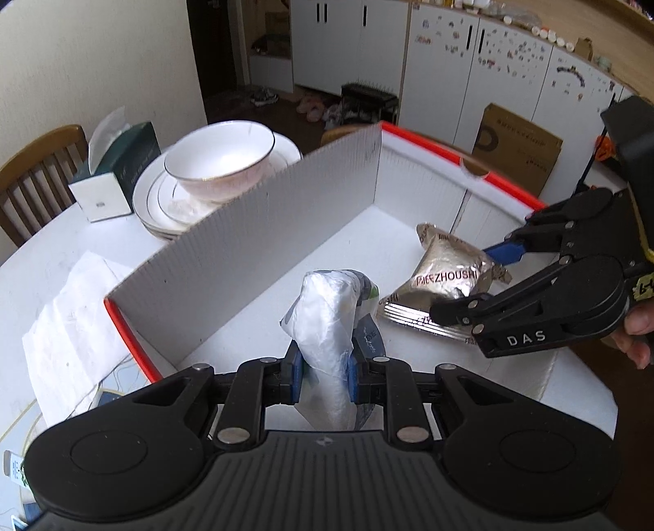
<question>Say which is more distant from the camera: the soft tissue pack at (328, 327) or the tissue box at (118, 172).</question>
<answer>That's the tissue box.</answer>
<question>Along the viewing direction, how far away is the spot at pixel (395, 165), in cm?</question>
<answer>It's 29.1 centimeters away.</answer>
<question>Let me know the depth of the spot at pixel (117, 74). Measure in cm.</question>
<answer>It's about 70.1 centimeters away.</answer>
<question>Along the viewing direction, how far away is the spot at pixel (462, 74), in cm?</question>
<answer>That's 130.3 centimeters.</answer>
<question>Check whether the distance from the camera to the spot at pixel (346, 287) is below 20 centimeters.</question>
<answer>yes</answer>
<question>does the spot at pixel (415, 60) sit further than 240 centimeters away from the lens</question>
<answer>no</answer>
